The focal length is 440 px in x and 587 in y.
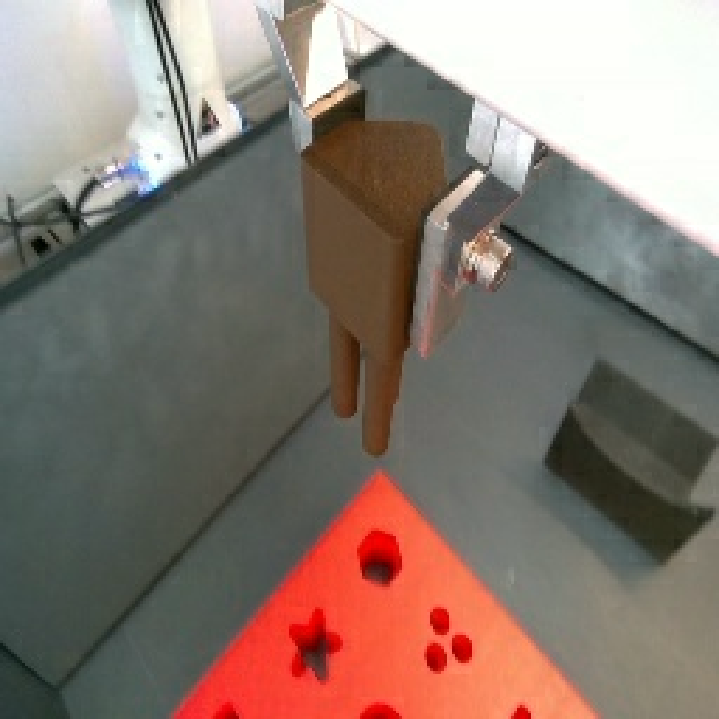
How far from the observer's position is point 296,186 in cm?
47.2

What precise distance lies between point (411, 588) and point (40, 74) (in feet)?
3.009

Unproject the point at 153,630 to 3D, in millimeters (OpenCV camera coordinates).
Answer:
(-170, 173, 374)

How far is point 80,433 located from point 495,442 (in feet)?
1.277

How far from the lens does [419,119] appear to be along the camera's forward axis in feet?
1.855

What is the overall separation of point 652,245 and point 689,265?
41 mm

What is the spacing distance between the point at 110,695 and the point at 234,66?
2.980ft

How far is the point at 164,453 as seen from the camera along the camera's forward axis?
1.303 feet

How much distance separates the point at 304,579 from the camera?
344 mm

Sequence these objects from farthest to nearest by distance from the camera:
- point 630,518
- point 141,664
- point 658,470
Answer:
point 658,470, point 630,518, point 141,664

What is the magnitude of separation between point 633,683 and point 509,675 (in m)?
0.123

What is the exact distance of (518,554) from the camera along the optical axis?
0.401 meters

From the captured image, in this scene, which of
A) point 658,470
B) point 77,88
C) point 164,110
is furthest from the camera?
point 77,88

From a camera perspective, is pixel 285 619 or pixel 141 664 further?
pixel 141 664

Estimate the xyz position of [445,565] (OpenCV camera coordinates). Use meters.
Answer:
(0.075, 0.121, 0.347)

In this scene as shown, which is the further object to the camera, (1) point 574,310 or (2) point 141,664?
(1) point 574,310

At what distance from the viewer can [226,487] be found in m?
0.428

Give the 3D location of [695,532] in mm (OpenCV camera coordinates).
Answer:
(281, 104, 356)

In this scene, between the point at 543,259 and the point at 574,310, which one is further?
the point at 543,259

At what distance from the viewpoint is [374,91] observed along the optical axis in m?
0.528

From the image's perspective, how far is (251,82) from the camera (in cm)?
92.1

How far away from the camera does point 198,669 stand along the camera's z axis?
35.9 cm

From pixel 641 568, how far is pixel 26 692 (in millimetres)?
511
